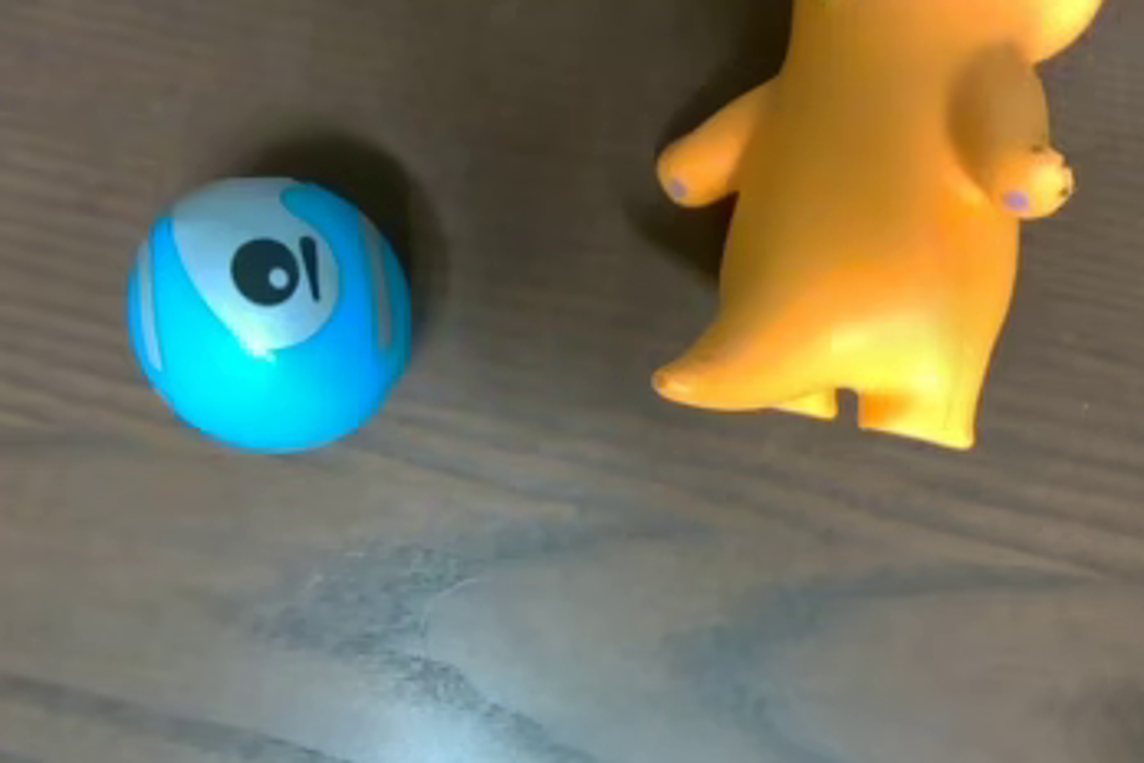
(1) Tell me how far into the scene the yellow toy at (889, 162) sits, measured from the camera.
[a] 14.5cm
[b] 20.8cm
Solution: b
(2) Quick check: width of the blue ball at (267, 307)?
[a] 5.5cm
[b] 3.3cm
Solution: a
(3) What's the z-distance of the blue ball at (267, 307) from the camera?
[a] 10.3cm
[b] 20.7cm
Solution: b
